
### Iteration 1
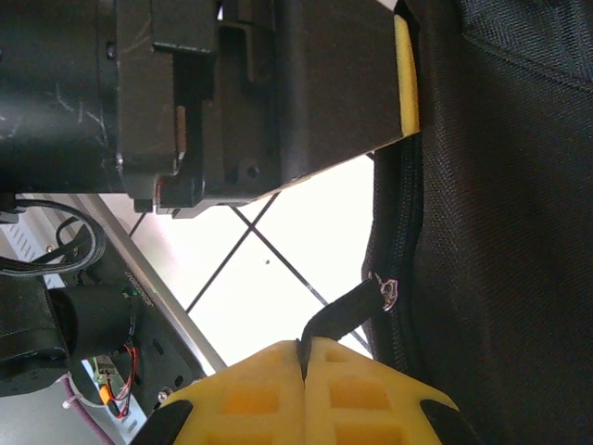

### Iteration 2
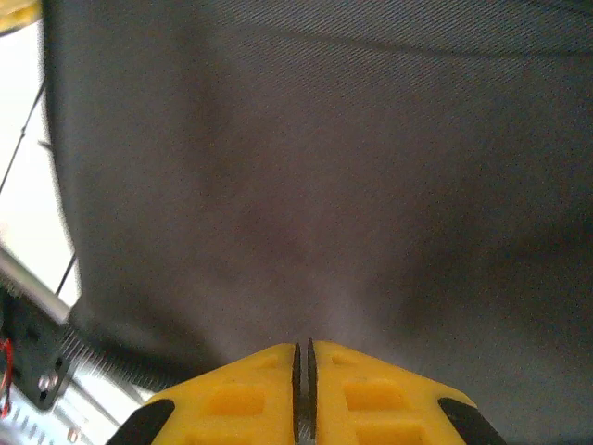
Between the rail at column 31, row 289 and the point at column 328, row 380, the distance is 34 centimeters.
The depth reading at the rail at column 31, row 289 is 31 centimeters.
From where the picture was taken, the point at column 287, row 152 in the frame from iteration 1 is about 9 centimeters away.
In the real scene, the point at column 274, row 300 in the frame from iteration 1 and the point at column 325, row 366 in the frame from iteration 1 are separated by 21 centimeters, point to point.
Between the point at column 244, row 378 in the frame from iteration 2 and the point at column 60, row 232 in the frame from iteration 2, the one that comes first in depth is the point at column 244, row 378 in the frame from iteration 2.
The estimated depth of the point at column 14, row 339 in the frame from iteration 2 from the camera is 31 centimeters.
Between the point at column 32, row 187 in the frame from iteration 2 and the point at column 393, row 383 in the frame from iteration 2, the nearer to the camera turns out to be the point at column 393, row 383 in the frame from iteration 2.
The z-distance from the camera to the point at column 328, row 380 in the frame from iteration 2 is 7 centimeters.
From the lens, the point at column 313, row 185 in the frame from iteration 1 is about 27 centimeters away.
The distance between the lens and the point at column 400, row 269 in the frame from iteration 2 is 15 centimeters.
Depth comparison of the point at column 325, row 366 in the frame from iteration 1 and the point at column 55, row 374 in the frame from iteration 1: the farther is the point at column 55, row 374 in the frame from iteration 1.
